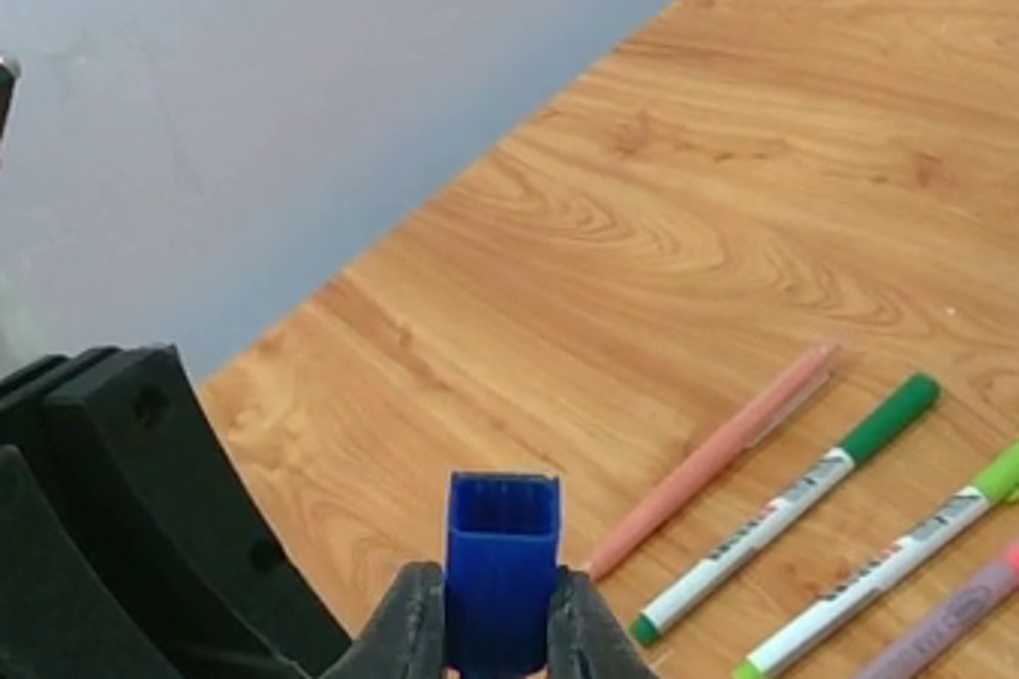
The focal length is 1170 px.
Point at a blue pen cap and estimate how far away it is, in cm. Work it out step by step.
Pixel: (506, 515)
Edges: (497, 674), (506, 476)
Span in pixels = sqrt((506 - 497)**2 + (674 - 476)**2) = 198 px
True span ~ 2.3 cm
Distance from the camera = focal length * true span / span in pixels = 1170 * 2.3 / 198 = 13.6 cm
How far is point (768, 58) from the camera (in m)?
0.649
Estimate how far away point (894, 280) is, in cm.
47.7
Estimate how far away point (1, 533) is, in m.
0.167
